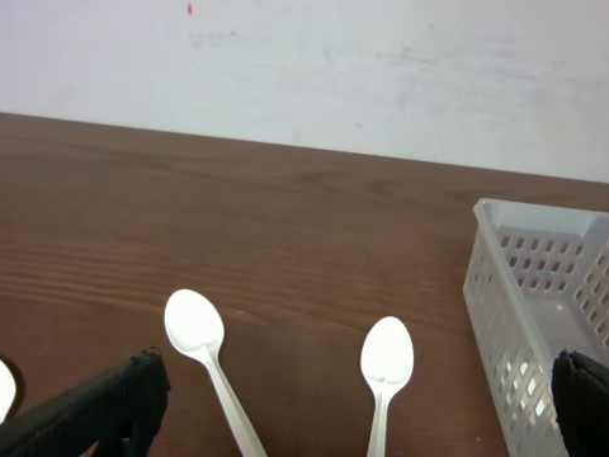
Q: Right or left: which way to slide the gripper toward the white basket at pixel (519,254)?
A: Right
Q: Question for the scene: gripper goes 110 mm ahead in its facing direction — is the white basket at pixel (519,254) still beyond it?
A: Yes
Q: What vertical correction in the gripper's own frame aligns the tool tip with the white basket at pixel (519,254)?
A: Down 107 mm
